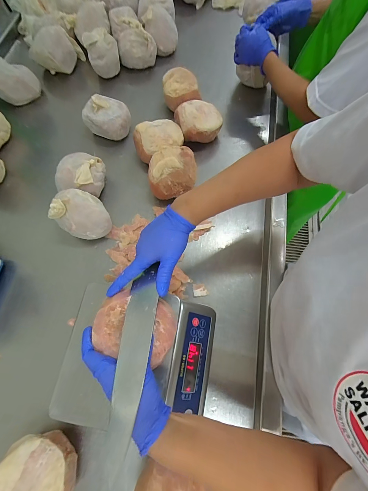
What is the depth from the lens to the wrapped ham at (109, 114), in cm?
72.1
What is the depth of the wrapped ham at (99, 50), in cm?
82.3
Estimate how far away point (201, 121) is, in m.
0.648
